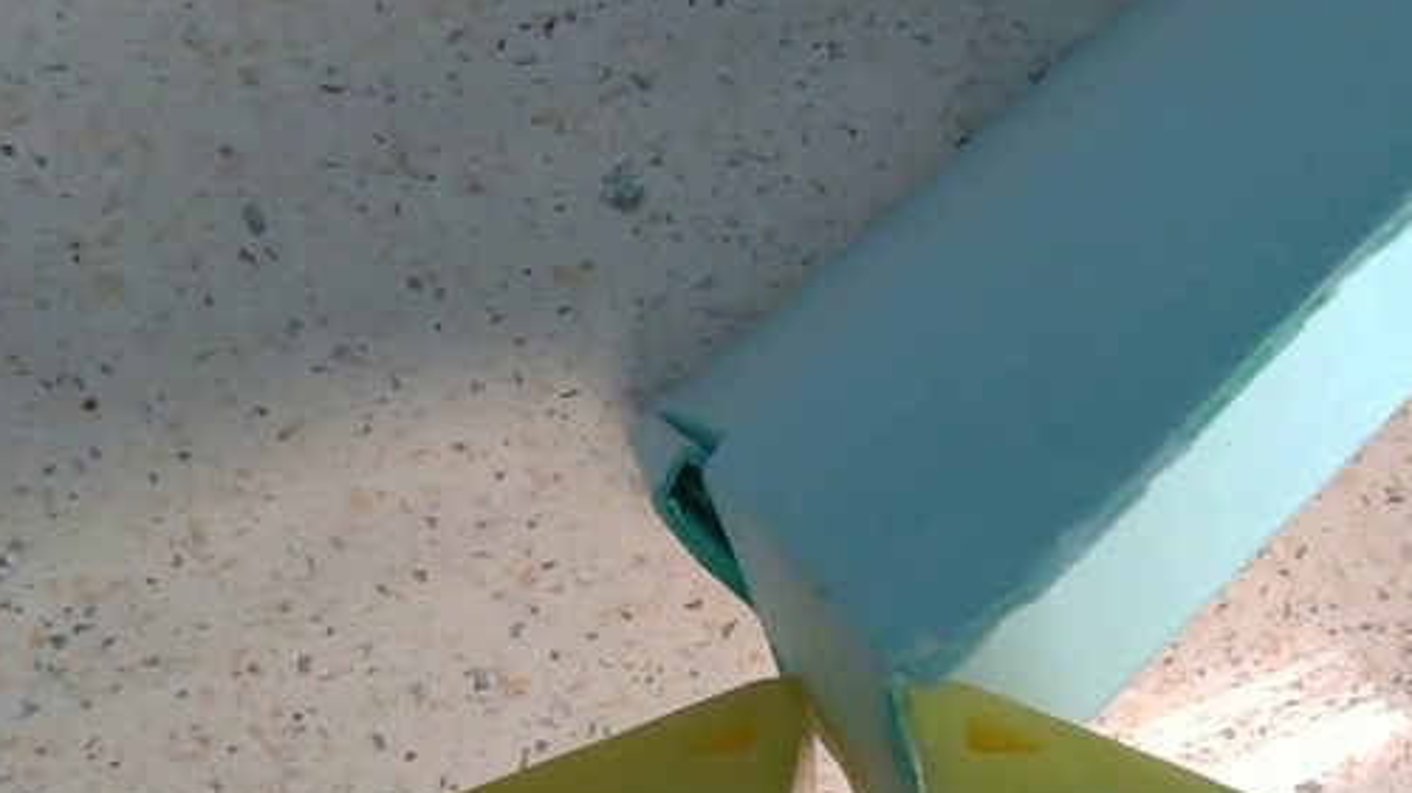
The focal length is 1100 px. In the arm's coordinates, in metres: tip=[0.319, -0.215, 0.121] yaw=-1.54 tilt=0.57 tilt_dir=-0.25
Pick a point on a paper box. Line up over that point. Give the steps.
Paper box: pixel (1187, 249)
Spot straight below the gripper: (759, 561)
Offset right in the picture: about 0.026 m
Offset up in the picture: about 0.041 m
Picture right, in the arm's axes = (cos(yaw), sin(yaw)) = (cos(-1.54), sin(-1.54)) = (0.031, -1.000)
Picture up, in the arm's axes = (-sin(yaw), cos(yaw)) = (1.000, 0.031)
Move = offset right * picture right + offset up * picture up = 0.026 * (0.031, -1.000) + 0.041 * (1.000, 0.031) = (0.042, -0.025) m
New position = tip + move = (0.319, -0.215) + (0.042, -0.025) = (0.361, -0.240) m
Length of the move = sqrt(0.042^2 + (-0.025)^2) = 0.049 m
Lined up before moving (within 0.02 m)? 0.049 >= 0.02, so no
